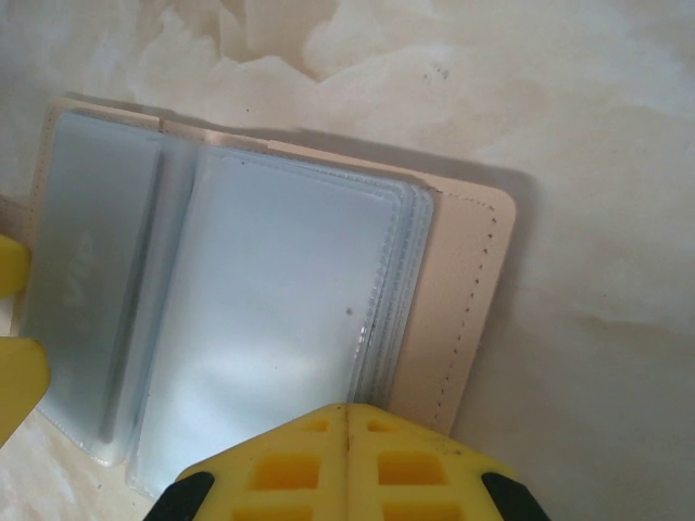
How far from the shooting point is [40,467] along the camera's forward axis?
152mm

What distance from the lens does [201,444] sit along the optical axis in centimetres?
10.8

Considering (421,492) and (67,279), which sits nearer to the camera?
(421,492)

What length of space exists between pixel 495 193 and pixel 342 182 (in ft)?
0.10

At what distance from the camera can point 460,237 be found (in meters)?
0.09

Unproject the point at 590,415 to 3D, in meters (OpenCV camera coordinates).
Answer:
(0.045, 0.028, 0.079)

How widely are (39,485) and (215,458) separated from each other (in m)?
0.13

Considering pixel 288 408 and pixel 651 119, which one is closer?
pixel 651 119

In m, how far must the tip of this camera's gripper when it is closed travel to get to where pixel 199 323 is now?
0.05

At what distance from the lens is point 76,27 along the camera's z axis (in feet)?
0.48

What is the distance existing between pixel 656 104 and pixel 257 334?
0.300ft

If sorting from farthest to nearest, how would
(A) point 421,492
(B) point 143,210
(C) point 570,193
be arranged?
(B) point 143,210 > (C) point 570,193 > (A) point 421,492

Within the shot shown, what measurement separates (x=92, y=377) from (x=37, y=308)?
0.04 m

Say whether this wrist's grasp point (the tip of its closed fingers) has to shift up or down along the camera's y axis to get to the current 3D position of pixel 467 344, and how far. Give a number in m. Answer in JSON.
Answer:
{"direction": "up", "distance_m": 0.019}

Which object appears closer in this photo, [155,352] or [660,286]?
[660,286]

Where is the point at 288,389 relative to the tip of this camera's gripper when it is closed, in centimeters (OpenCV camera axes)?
(-1.4, -0.7, 0.3)

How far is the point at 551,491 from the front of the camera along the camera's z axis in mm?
81

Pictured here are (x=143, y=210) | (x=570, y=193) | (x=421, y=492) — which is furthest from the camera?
(x=143, y=210)

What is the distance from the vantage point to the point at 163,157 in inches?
4.47

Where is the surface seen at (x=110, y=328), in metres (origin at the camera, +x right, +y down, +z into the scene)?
(-0.068, 0.018, 0.121)

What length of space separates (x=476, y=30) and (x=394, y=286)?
56 millimetres

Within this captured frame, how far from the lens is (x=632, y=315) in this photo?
0.08 metres

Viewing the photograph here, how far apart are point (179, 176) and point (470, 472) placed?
0.318ft

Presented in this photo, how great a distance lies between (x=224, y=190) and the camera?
0.342 feet

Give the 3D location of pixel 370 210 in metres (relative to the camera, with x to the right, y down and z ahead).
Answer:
(0.005, -0.011, 0.088)

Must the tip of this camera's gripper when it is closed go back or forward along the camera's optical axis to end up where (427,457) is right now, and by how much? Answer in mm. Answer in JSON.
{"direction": "back", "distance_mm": 23}

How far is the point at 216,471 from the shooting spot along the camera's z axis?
0.211 ft
